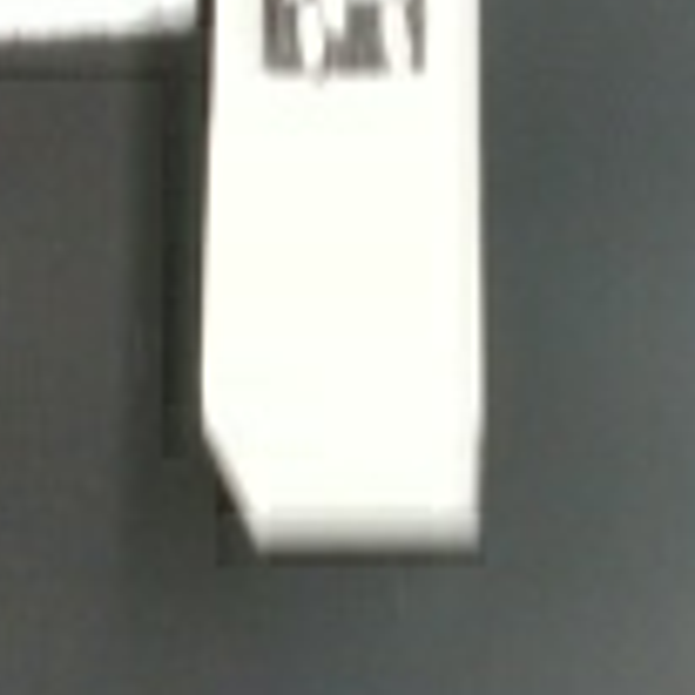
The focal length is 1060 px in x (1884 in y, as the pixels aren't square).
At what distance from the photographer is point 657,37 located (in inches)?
5.97

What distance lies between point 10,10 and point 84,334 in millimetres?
31

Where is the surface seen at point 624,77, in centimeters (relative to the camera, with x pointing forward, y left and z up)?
(15.1, -4.0, 2.2)

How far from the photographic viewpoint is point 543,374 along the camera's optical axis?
14.4cm

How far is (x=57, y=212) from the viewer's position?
15.8cm

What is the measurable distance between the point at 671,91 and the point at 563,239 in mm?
20

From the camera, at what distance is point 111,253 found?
15.6 cm

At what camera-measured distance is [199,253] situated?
154 mm

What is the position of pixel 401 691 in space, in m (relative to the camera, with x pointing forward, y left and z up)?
(0.139, -0.007, -0.025)

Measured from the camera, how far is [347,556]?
0.471 feet

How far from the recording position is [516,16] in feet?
0.509

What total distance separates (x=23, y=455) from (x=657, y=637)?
0.088 metres

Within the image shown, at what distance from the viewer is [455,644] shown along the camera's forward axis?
13.9 cm

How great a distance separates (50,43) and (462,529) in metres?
0.074

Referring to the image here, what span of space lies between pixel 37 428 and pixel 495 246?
2.58 inches

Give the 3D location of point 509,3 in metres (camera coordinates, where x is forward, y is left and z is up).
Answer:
(0.156, -0.024, 0.028)

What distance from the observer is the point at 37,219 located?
0.158 meters
